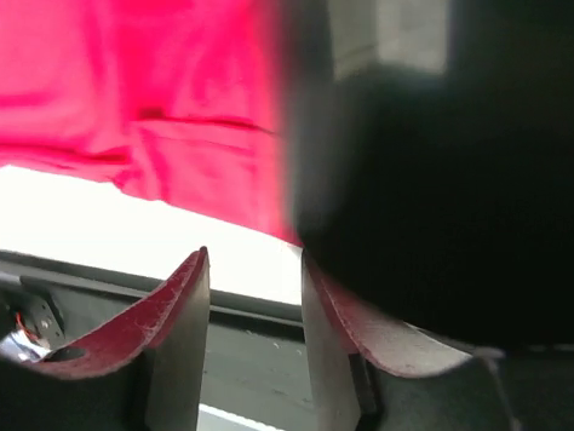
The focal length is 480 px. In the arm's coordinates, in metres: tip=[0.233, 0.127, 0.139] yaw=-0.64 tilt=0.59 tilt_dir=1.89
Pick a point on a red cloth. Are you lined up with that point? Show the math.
Red cloth: pixel (89, 41)
Spot straight below the gripper: (372, 127)
Offset right in the image ≈ -0.192 m
Offset up in the image ≈ 0.023 m
Image right, in the arm's axes = (cos(yaw), sin(yaw)) = (cos(-0.64), sin(-0.64)) = (0.802, -0.597)
Image up, in the arm's axes = (-sin(yaw), cos(yaw)) = (0.597, 0.802)
Move = offset right * image right + offset up * image up = -0.192 * (0.802, -0.597) + 0.023 * (0.597, 0.802) = (-0.140, 0.133) m
New position = tip + move = (0.233, 0.127) + (-0.140, 0.133) = (0.093, 0.260) m
Length of the move = sqrt((-0.140)^2 + 0.133^2) = 0.193 m
Lined up (within 0.02 m)? 0.193 >= 0.02, so no
